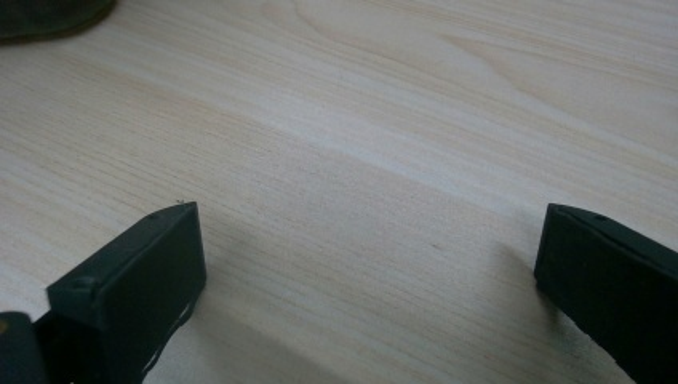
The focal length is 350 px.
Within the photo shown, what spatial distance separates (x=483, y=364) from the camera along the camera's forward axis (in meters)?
0.088

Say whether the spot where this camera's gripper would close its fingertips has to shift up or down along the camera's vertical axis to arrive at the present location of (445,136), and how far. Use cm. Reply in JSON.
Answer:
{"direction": "up", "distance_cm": 2.6}

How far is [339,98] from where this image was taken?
5.09 inches

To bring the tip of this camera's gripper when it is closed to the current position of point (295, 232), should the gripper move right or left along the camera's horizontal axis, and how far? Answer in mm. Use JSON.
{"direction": "left", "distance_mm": 22}

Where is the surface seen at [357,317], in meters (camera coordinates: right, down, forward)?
(0.005, 0.034, 0.094)

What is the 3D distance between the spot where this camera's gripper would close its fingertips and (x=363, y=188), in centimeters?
0.8

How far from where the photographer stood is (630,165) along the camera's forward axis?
0.379 feet

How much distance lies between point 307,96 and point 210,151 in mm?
40

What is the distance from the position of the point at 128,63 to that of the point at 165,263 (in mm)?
110

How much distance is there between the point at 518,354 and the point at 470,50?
0.112 meters

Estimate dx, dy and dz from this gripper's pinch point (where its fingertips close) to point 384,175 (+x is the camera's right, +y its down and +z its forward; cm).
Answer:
(0.6, -1.2, 0.2)

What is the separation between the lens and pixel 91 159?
0.117 metres

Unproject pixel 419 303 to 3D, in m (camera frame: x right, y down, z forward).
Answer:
(0.022, 0.031, 0.096)

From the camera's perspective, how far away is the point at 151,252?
0.202ft

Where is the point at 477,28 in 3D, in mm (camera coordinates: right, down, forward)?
(59, -70, 147)

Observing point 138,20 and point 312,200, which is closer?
point 312,200

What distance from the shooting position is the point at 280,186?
0.112m

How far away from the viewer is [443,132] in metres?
0.122

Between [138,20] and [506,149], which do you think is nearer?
[506,149]

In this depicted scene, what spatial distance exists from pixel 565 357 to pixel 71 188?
15.4 cm

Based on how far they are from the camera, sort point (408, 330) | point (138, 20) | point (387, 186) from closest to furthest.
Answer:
point (408, 330), point (387, 186), point (138, 20)

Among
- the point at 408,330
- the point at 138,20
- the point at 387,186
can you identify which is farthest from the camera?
the point at 138,20

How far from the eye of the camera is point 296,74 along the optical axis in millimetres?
135

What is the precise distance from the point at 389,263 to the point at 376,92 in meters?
0.065

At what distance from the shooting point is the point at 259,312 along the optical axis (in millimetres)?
94

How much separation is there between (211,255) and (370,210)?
0.161 feet
